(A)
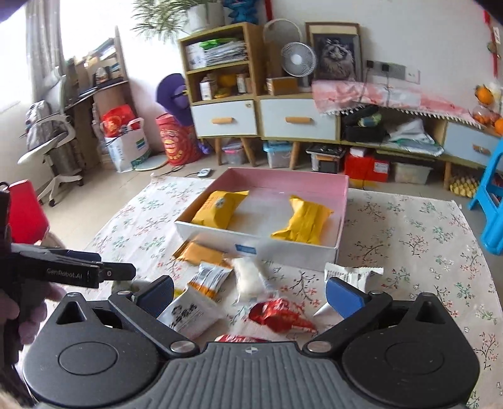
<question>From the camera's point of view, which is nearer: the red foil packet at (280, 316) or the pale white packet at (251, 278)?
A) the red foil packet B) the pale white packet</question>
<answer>A) the red foil packet</answer>
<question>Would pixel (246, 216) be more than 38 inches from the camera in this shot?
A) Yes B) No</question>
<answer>B) No</answer>
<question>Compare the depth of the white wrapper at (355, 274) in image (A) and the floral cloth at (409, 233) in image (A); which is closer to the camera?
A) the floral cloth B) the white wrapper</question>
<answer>B) the white wrapper</answer>
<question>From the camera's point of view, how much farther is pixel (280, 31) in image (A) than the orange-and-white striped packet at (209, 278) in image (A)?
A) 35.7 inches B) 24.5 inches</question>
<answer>B) 24.5 inches</answer>
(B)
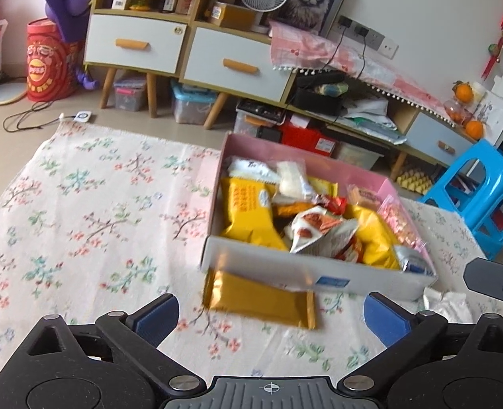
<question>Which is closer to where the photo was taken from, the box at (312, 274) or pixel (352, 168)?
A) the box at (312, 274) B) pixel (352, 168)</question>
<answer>A) the box at (312, 274)</answer>
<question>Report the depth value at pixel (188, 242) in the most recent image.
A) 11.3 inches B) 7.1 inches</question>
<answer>A) 11.3 inches</answer>
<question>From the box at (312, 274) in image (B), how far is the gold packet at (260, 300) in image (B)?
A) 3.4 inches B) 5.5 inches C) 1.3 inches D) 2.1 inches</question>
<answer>D) 2.1 inches</answer>
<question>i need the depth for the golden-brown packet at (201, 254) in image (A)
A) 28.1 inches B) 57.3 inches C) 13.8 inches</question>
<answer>C) 13.8 inches</answer>
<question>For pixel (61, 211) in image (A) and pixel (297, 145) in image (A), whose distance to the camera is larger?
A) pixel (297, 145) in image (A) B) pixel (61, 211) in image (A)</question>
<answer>B) pixel (61, 211) in image (A)</answer>
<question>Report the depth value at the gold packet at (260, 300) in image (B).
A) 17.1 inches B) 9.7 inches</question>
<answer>B) 9.7 inches</answer>
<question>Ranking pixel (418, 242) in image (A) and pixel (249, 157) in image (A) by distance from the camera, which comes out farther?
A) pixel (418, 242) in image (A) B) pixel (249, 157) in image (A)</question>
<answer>B) pixel (249, 157) in image (A)</answer>
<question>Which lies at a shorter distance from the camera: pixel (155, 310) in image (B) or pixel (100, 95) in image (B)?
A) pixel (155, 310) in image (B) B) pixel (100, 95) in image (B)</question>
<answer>A) pixel (155, 310) in image (B)</answer>
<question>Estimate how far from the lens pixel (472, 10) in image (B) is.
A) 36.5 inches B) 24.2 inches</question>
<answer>A) 36.5 inches</answer>
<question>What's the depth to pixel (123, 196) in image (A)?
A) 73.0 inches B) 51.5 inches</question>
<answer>B) 51.5 inches</answer>
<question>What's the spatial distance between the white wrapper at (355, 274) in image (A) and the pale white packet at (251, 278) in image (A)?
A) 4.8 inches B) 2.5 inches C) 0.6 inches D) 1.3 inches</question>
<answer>A) 4.8 inches</answer>
